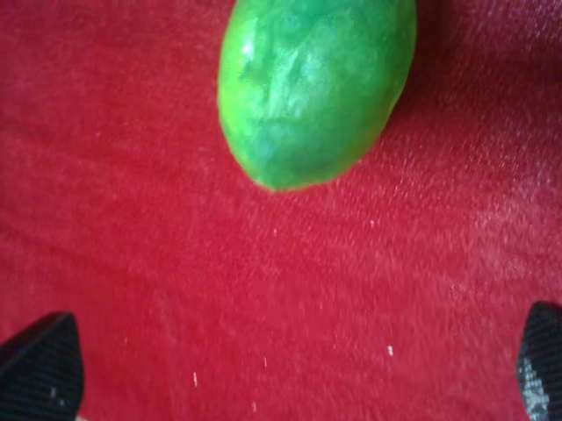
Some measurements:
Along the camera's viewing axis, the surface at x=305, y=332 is 24.7 centimetres out.
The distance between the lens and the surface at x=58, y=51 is 26.7 centimetres.
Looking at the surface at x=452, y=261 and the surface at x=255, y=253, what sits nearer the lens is the surface at x=452, y=261.
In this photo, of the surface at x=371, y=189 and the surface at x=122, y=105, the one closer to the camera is the surface at x=371, y=189.
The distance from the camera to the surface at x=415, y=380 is 22.9 centimetres.
